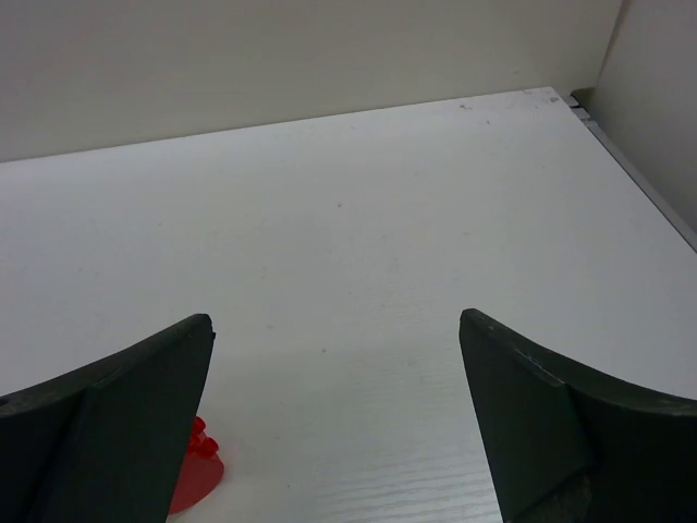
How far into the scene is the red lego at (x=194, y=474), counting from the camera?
22.5 cm.
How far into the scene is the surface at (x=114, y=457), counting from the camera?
8.8 cm.
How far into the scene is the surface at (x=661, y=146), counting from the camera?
41.7 cm.
